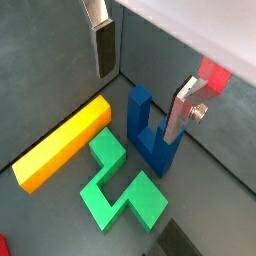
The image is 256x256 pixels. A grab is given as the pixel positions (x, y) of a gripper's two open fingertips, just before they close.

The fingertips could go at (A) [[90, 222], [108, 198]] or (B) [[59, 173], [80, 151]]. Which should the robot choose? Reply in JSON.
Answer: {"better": "A", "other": "misses"}

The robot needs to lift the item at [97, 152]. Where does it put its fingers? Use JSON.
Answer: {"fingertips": [[87, 222], [109, 195]]}

